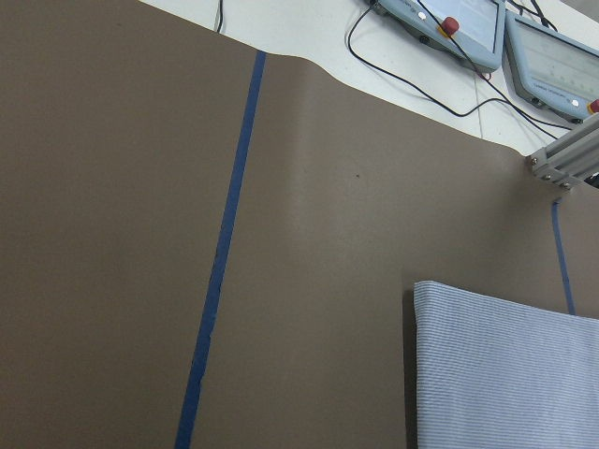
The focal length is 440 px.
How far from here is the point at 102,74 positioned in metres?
0.372

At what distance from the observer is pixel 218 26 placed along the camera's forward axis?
23.30 inches

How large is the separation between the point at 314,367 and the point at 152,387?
0.399 feet

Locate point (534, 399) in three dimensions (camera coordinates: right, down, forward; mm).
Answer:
(223, 164, 412)

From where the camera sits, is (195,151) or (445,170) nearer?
(195,151)

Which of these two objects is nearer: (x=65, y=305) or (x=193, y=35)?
(x=65, y=305)

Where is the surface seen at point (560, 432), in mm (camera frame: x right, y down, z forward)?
(246, 194, 409)

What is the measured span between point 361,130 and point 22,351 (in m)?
0.360

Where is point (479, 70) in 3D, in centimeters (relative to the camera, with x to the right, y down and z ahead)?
(32.2, -28.1, 78.0)

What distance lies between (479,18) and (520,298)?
0.596 metres

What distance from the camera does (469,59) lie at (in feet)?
2.489

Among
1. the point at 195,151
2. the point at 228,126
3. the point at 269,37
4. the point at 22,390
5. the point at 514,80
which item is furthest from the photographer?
the point at 514,80

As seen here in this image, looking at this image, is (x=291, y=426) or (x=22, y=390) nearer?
(x=22, y=390)

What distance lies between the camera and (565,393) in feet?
1.409

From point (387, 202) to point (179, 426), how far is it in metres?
0.277

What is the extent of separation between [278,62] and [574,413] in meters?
0.462

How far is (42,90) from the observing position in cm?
34.5

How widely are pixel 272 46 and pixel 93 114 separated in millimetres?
339

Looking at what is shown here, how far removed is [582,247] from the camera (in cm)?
53.9

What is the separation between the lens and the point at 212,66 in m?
0.423

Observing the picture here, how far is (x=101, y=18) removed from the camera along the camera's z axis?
394mm

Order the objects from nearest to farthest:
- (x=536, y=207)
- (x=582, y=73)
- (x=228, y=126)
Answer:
1. (x=228, y=126)
2. (x=536, y=207)
3. (x=582, y=73)

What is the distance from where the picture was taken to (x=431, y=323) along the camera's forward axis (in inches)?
15.78
